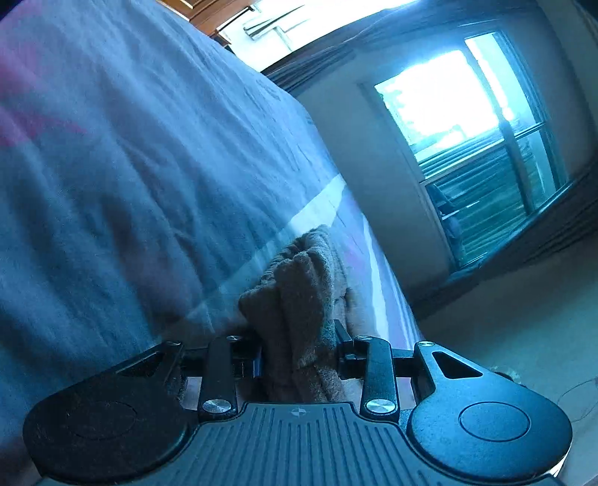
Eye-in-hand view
pixel [314, 114] distance to camera: 5 feet
pixel [323, 18] depth: 8 feet
measured depth of pixel [257, 97]: 1 foot
depth of pixel [521, 271]: 6 feet
farther from camera (pixel [177, 75] vs pixel [526, 271]): Pixel [526, 271]
distance from pixel [177, 75] to pixel [323, 18]: 12 feet
pixel [504, 295] range from camera: 6 feet
